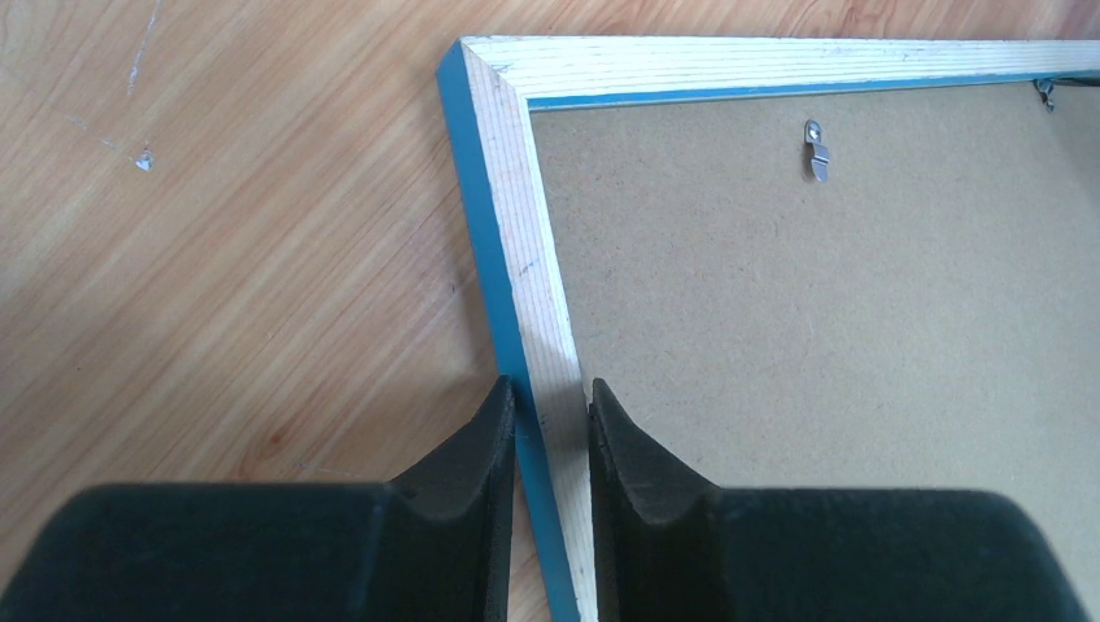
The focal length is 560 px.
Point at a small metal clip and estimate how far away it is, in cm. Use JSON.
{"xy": [819, 152], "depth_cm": 20.2}
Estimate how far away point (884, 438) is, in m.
0.215
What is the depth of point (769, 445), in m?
0.188
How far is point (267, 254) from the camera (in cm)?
12.6
